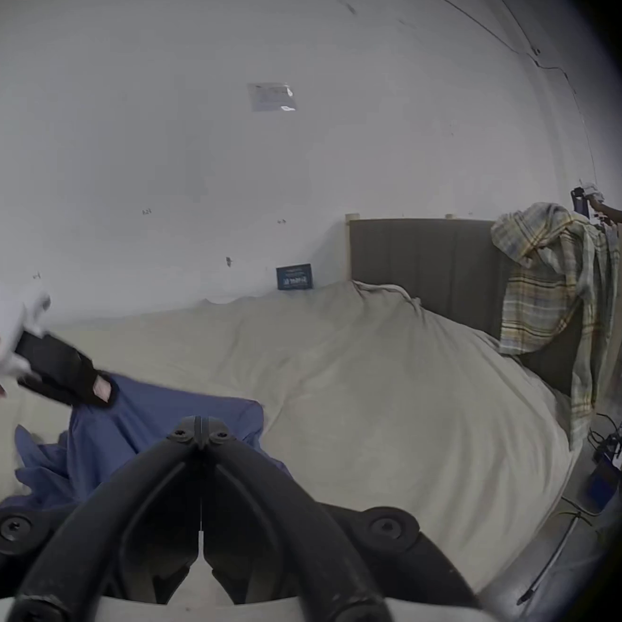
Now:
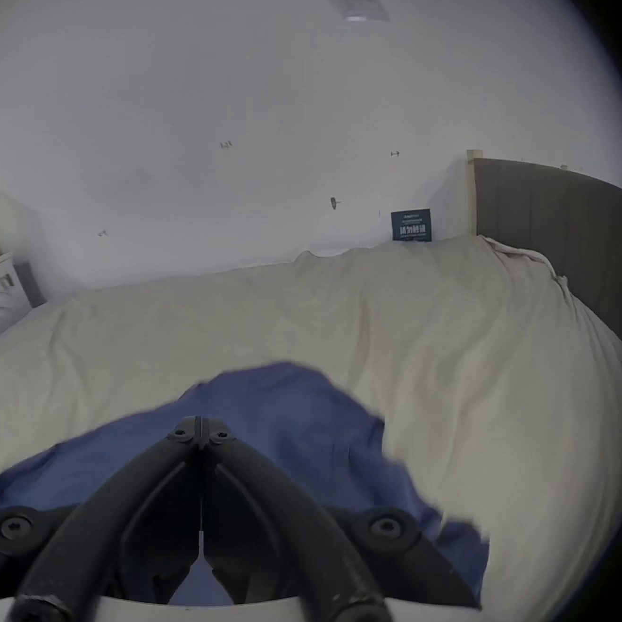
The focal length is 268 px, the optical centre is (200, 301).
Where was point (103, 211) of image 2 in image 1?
[40, 256]
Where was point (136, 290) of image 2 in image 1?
[63, 327]
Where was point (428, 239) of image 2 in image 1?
[309, 287]
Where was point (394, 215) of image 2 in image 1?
[279, 270]
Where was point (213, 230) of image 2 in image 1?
[130, 280]
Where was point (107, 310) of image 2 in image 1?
hidden
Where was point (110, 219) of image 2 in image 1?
[44, 264]
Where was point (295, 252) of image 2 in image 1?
[196, 300]
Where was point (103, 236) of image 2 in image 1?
[37, 278]
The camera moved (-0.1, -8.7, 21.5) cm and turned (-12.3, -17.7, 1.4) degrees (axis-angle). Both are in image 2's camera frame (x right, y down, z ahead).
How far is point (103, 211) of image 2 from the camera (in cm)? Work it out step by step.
In image 1: (40, 256)
Lens distortion: too large to triangulate
Depth ≈ 112.0 cm
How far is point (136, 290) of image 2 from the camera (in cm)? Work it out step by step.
In image 1: (63, 327)
Lens distortion: too large to triangulate
Depth ≈ 104.5 cm
